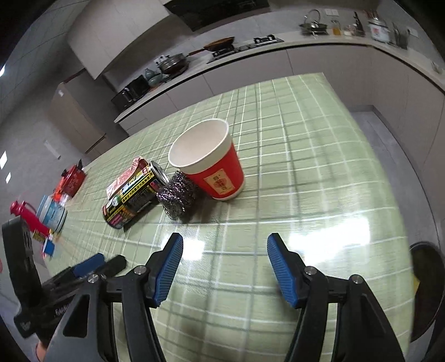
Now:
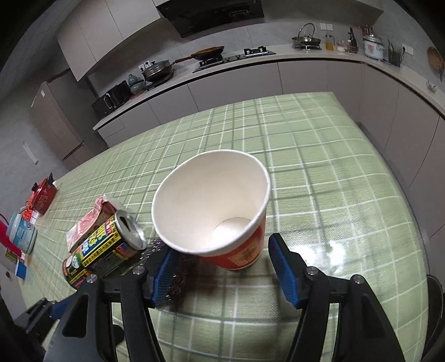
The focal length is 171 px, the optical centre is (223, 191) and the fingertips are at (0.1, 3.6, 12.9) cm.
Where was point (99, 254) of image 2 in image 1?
[136, 190]
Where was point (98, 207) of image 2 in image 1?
[135, 164]
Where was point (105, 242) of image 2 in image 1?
[142, 180]
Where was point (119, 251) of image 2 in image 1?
[152, 186]
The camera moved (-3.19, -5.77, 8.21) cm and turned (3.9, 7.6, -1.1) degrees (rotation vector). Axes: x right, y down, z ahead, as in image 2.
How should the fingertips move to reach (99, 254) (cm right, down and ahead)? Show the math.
Match in image 1: (136, 190)
Lens distortion: too large to triangulate
Estimated depth ≈ 14.2 cm
Right of the camera ≈ -13.6 cm
Down from the camera ≈ 6.9 cm
From the fingertips = (right, down, depth) − fingertips = (-13.6, 6.9, 14.2) − (0.1, 3.6, 12.9) = (-13.7, 3.3, 1.3) cm
If I closed now, would that point be between the fingertips? no
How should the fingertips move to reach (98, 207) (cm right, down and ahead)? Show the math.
Match in image 1: (135, 164)
Lens distortion: too large to triangulate
Estimated depth ≈ 18.5 cm
Right of the camera ≈ -16.9 cm
Down from the camera ≈ 2.2 cm
From the fingertips = (right, down, depth) − fingertips = (-16.9, 2.2, 18.5) − (0.1, 3.6, 12.9) = (-17.0, -1.4, 5.6) cm
If I closed now, would that point be between the fingertips? no
